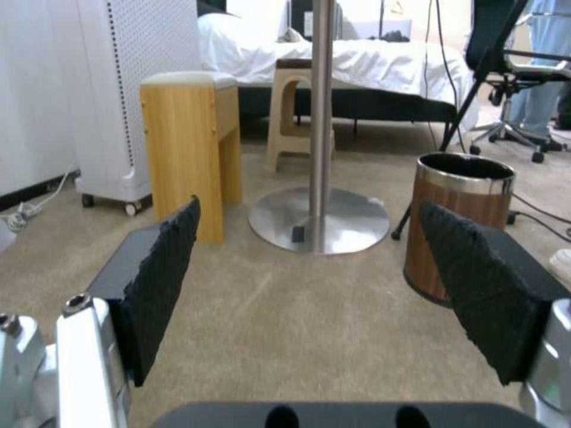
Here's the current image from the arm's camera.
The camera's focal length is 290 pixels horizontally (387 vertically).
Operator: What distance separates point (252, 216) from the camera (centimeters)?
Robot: 115.2 cm from the camera.
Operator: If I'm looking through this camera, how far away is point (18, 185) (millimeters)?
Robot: About 1275 mm from the camera.
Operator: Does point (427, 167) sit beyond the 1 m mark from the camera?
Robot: nope
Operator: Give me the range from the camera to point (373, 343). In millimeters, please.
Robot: Depth: 650 mm.
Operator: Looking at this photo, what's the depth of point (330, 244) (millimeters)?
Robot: 996 mm from the camera.
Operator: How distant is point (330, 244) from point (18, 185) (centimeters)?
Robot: The distance is about 138.2 cm.
